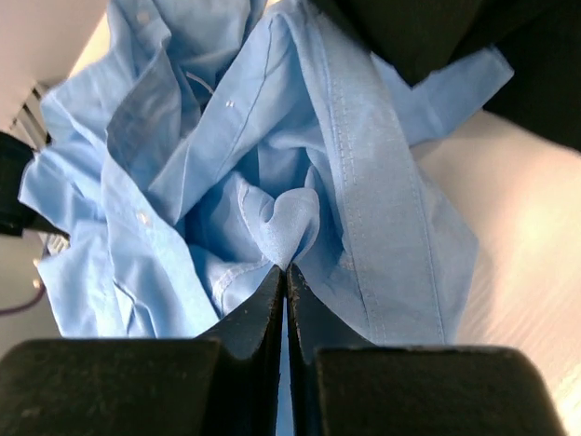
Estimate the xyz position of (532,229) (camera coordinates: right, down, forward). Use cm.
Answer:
(13.7, 0.7, 20.4)

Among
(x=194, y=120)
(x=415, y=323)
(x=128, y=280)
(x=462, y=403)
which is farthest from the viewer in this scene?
(x=194, y=120)

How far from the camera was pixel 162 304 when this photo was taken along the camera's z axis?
0.659 feet

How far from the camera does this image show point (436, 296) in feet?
0.51

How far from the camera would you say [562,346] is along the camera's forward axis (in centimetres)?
18.6

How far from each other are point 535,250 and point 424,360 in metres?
0.21

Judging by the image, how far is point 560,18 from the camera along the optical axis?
0.573 ft

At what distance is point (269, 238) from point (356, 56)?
0.261ft

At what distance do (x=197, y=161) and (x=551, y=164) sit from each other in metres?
0.20

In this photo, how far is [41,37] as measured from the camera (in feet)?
1.77

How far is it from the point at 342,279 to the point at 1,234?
0.33m

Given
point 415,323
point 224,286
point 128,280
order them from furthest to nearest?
1. point 128,280
2. point 224,286
3. point 415,323

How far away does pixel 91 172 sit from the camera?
297 mm

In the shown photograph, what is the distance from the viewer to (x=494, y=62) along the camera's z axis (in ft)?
0.61

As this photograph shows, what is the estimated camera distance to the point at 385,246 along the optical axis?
0.494 ft

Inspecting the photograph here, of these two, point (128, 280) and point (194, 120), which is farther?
point (194, 120)

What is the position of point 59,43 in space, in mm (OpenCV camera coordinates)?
(-354, -267, 557)

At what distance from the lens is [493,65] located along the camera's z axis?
0.618 ft

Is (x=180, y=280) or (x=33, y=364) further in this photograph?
(x=180, y=280)

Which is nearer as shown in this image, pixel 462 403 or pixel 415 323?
pixel 462 403

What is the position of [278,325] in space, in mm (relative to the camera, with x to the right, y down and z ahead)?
(-3, 29, 99)

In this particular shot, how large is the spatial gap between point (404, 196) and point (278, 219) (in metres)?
0.05

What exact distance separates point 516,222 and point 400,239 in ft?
0.34
